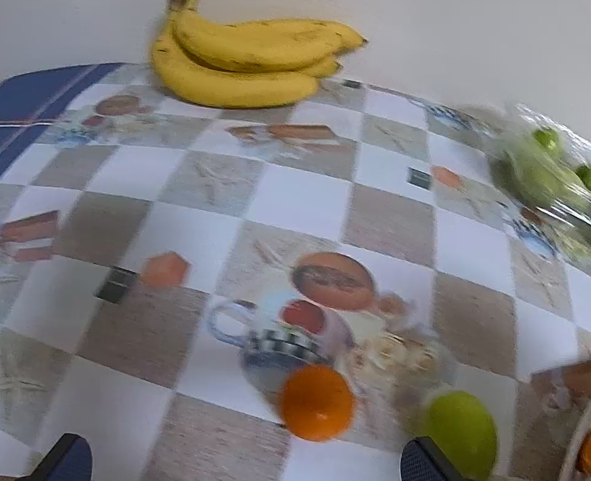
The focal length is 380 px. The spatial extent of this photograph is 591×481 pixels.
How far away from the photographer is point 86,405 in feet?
0.538

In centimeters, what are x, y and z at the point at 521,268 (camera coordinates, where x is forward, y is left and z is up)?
(25.7, -17.9, -1.2)

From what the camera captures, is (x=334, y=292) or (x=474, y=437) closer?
(x=474, y=437)

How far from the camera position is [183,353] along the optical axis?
19.1cm

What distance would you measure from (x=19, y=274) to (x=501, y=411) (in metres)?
0.335

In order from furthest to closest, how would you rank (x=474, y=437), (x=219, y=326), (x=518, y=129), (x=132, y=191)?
(x=518, y=129)
(x=132, y=191)
(x=219, y=326)
(x=474, y=437)

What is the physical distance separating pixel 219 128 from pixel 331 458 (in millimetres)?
280

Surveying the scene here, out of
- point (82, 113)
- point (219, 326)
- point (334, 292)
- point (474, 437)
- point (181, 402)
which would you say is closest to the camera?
point (474, 437)

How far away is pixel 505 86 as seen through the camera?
36.8cm

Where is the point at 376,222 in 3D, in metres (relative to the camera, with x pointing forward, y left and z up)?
(0.265, -0.058, 0.014)

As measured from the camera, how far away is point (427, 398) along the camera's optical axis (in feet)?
0.616

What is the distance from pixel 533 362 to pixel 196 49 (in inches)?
15.09

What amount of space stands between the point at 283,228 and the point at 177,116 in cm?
17.6

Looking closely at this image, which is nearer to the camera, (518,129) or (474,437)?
(474,437)

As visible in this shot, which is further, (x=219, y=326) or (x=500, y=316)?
(x=500, y=316)

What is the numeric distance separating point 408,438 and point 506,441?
6.9 centimetres

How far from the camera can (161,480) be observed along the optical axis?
146 mm

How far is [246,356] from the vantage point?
19.4 centimetres

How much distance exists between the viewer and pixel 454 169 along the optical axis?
32.5cm

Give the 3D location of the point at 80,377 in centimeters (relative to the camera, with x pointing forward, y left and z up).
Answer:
(17.4, 12.0, -7.3)

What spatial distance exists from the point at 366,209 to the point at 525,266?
13.7 cm

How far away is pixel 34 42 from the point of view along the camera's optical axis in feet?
1.368

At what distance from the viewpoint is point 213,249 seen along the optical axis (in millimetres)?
237
